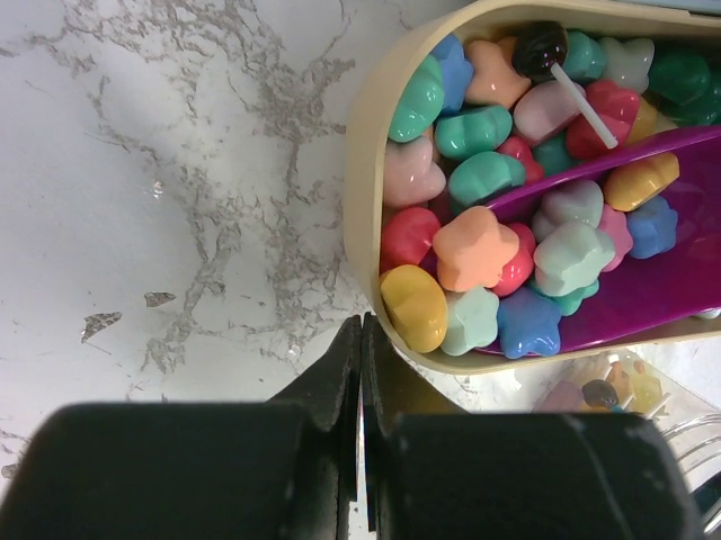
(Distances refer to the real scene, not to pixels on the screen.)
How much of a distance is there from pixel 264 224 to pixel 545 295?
0.092m

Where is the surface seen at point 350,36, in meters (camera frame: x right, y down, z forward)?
(-0.005, -0.070, 0.131)

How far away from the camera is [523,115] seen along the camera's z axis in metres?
0.130

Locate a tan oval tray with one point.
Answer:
(363, 203)

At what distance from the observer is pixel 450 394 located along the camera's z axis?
195mm

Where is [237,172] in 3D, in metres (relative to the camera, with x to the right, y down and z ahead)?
(-0.040, -0.031, 0.136)

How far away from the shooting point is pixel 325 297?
16.1 centimetres

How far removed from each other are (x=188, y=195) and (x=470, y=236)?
85mm

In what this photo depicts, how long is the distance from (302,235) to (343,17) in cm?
6.8

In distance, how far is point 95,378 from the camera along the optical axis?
147 millimetres

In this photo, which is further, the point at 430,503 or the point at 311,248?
the point at 311,248

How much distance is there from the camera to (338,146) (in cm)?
14.2

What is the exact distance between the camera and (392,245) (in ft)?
0.398

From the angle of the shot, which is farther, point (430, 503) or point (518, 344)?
point (518, 344)

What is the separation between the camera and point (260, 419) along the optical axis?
0.110 ft

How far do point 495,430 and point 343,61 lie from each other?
4.99 inches

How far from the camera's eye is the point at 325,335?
0.547 ft

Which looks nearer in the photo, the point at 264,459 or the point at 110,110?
the point at 264,459
